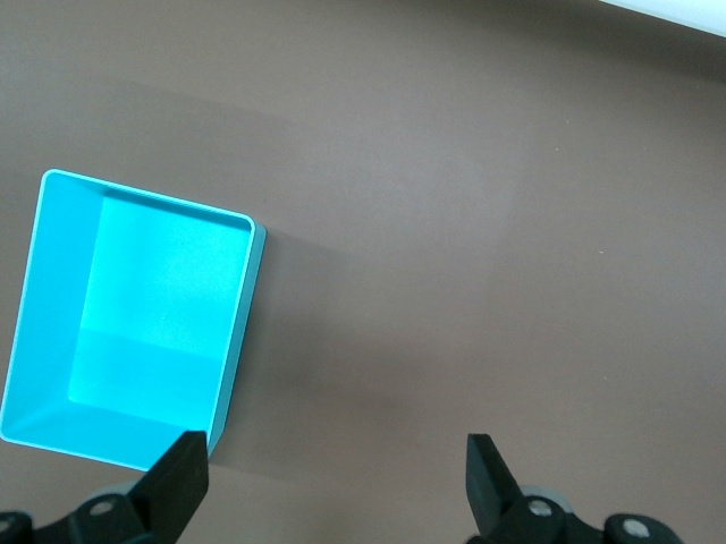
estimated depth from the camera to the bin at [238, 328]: 22 inches.
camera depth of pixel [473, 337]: 24 inches.
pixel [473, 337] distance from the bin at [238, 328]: 12 inches.
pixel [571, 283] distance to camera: 24 inches.
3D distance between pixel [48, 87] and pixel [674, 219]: 34 inches.
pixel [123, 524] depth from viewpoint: 4 inches.
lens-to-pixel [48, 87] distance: 23 inches.
